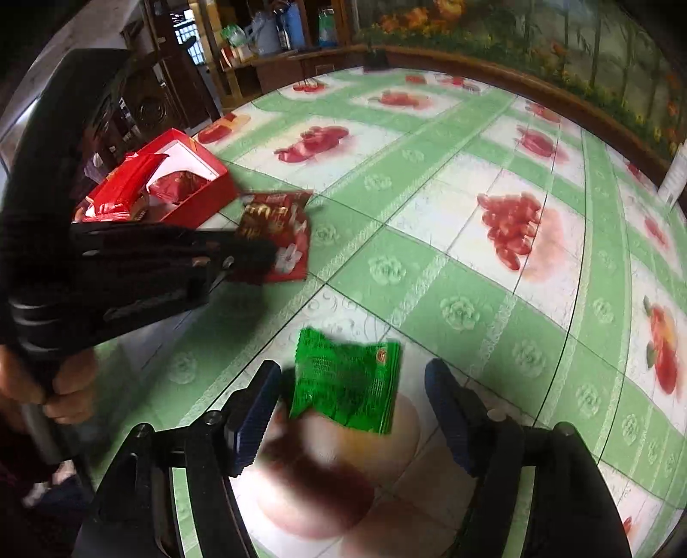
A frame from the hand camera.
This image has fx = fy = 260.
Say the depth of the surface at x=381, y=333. Around 13.4 centimeters.
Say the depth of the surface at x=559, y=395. Around 10.2 centimeters.
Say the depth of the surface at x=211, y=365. Around 13.3 centimeters.
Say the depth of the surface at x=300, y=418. Around 11.6 centimeters.
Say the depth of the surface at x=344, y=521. Around 8.7 centimeters.
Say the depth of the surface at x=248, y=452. Around 7.1 centimeters.
